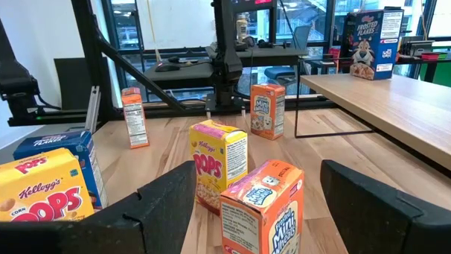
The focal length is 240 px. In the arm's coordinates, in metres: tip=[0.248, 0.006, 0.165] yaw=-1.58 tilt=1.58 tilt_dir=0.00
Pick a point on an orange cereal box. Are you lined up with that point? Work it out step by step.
Orange cereal box: at (41, 187)
Where the gripper would land, going straight down: below the picture
Gap right in the picture ≈ -0.209 m
Gap up in the picture ≈ 0.105 m
Picture right, in the arm's axes = (cos(yaw), sin(yaw)) = (cos(-1.58), sin(-1.58)) = (-0.009, -1.000)
Picture up, in the arm's axes = (-sin(yaw), cos(yaw)) = (1.000, -0.009)
Move = gap right · picture right + gap up · picture up = -0.209 · (-0.009, -1.000) + 0.105 · (1.000, -0.009) = (0.107, 0.208) m
Goal = tip + move = (0.248, 0.006) + (0.107, 0.208) = (0.355, 0.214) m
Distance to move = √(0.107² + 0.208²) = 0.234 m
Lined up (within 0.02 m)? 0.234 ≥ 0.02, so no
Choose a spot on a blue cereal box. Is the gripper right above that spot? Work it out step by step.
Blue cereal box: at (74, 140)
Where the gripper would land, going straight down: below the picture
Gap right in the picture ≈ -0.219 m
Gap up in the picture ≈ 0.178 m
Picture right, in the arm's axes = (cos(yaw), sin(yaw)) = (cos(-1.58), sin(-1.58)) = (-0.009, -1.000)
Picture up, in the arm's axes = (-sin(yaw), cos(yaw)) = (1.000, -0.009)
Move = gap right · picture right + gap up · picture up = -0.219 · (-0.009, -1.000) + 0.178 · (1.000, -0.009) = (0.180, 0.217) m
Goal = tip + move = (0.248, 0.006) + (0.180, 0.217) = (0.428, 0.223) m
Distance to move = √(0.180² + 0.217²) = 0.282 m
Lined up (within 0.02 m)? 0.282 ≥ 0.02, so no
